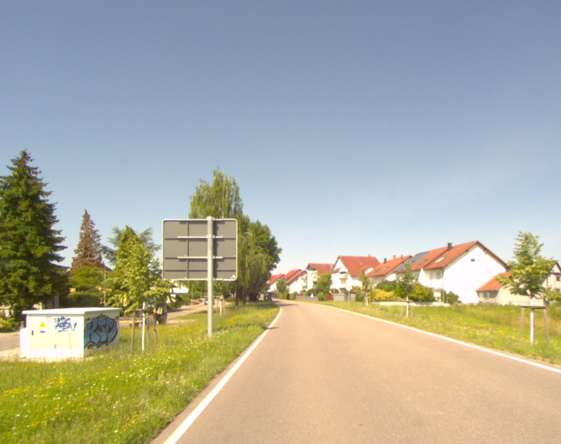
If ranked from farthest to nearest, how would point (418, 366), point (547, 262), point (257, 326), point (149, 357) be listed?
1. point (257, 326)
2. point (547, 262)
3. point (149, 357)
4. point (418, 366)

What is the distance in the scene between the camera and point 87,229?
160 ft

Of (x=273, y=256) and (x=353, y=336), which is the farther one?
(x=273, y=256)

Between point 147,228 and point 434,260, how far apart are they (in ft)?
156

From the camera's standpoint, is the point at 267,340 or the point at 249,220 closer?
the point at 267,340

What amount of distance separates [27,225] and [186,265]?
2123 centimetres

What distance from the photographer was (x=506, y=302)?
51553 millimetres

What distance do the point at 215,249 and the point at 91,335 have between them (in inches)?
244

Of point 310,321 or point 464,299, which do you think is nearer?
point 310,321

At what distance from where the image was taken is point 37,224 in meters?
29.3

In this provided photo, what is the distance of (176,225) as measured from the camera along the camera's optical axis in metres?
15.1

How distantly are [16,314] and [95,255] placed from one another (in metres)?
19.6

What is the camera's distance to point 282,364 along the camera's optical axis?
330 inches

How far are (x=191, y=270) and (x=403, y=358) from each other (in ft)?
30.0

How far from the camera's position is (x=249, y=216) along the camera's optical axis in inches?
1837

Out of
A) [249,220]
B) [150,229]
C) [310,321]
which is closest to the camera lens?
[310,321]

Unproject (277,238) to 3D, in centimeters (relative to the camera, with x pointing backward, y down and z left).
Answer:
(-5545, 263, 44)

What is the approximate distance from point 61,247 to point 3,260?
4293 millimetres

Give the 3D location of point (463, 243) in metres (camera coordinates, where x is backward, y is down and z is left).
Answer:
(-61.93, 3.75, -31.82)

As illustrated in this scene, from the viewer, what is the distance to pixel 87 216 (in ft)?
158

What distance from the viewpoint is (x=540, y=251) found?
11728 millimetres

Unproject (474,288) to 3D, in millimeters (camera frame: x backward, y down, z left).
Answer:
(-56937, 10699, -31897)

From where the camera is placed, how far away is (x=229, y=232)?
585 inches
